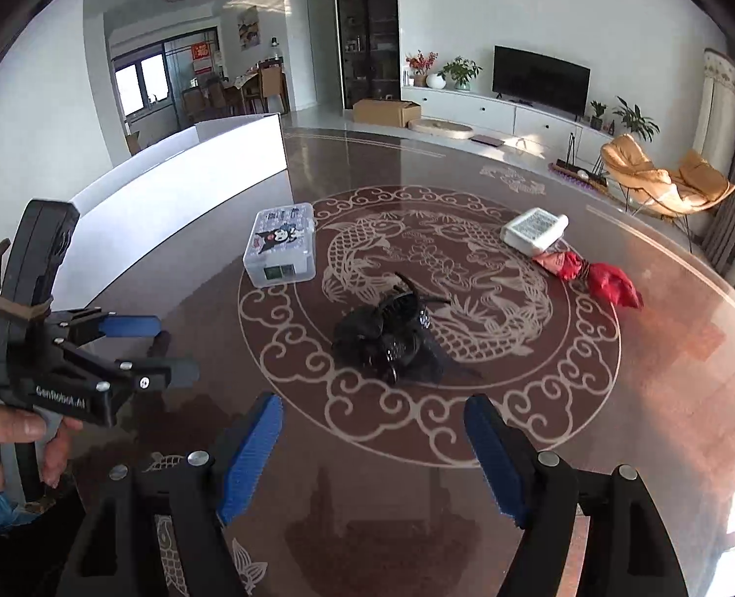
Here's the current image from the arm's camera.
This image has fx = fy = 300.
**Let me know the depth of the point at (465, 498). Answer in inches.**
5.0

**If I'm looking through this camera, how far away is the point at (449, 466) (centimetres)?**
14.1

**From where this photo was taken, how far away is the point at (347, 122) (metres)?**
2.874

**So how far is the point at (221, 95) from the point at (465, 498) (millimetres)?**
5121

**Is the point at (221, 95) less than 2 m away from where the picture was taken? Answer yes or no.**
No.

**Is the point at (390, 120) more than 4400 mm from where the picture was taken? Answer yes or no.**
No.

